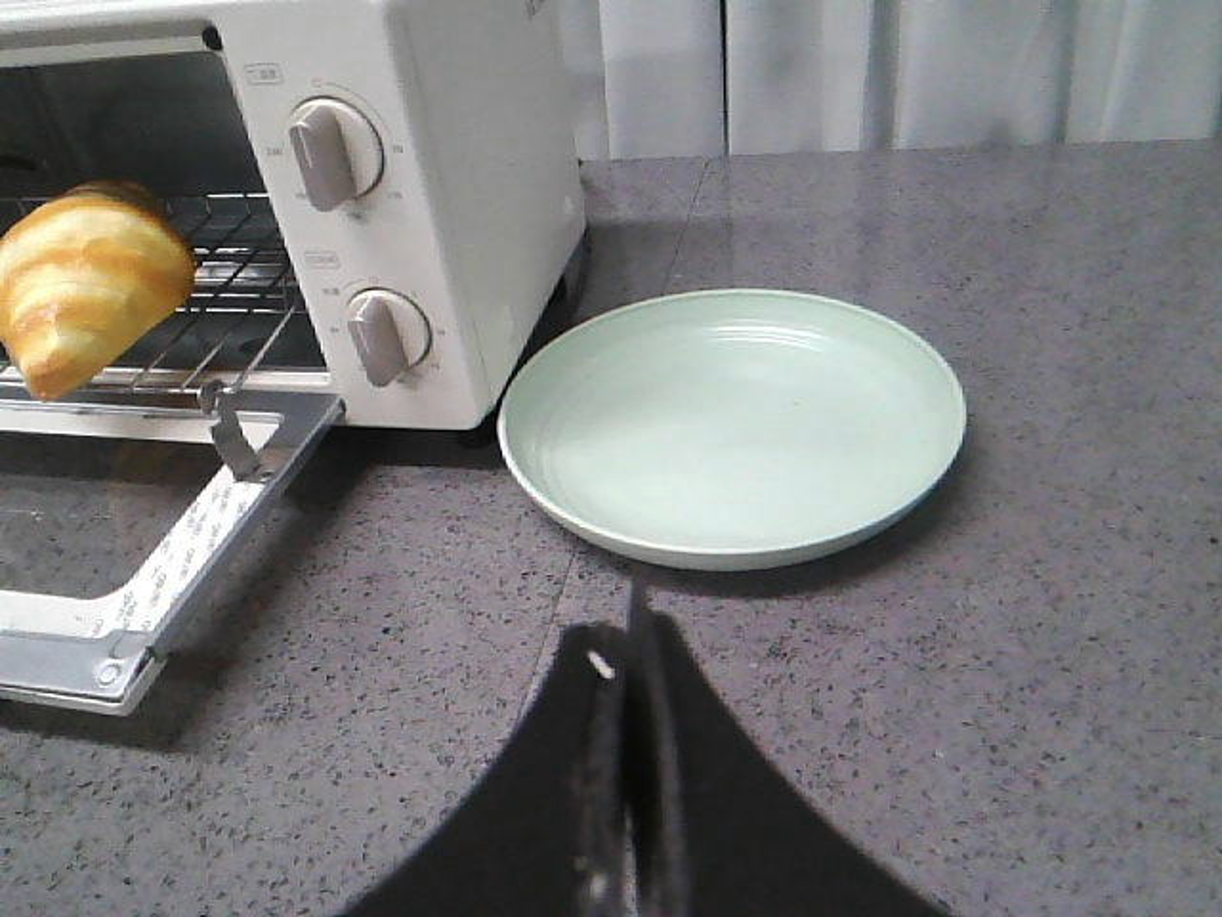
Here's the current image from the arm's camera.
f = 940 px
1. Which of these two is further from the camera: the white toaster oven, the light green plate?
the light green plate
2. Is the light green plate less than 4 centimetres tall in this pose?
yes
